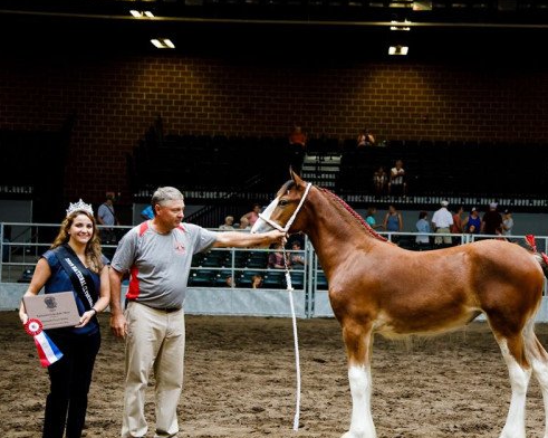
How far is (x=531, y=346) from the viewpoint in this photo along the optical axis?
21.4ft

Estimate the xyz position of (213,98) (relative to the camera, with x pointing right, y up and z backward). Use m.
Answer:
(-1.86, 3.71, -27.71)

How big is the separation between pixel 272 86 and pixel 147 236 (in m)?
21.7

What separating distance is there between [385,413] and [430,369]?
2.83 meters

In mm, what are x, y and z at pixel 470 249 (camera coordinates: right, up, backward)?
(1433, -224, -6475)

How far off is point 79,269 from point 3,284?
1116 cm

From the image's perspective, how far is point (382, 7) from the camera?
71.7ft

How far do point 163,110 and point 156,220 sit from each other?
21766 millimetres

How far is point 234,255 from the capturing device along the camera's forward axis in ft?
55.8

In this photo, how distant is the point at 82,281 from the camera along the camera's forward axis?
19.8 ft

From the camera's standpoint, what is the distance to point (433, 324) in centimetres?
646

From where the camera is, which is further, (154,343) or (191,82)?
(191,82)

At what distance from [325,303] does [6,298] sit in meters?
5.89

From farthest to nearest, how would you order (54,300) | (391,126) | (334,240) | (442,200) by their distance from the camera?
(391,126), (442,200), (334,240), (54,300)

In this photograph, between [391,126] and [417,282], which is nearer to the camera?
[417,282]

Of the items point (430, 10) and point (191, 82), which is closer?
point (430, 10)

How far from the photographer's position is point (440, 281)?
6.42 metres

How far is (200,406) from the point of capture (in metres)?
8.22

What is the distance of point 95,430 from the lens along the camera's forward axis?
278 inches

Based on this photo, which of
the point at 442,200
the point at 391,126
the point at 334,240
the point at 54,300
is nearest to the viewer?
the point at 54,300

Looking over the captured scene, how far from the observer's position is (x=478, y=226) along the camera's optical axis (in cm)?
2015

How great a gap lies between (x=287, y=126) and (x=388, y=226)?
8035mm

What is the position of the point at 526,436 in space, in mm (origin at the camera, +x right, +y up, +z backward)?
(1913, -1647, -6705)
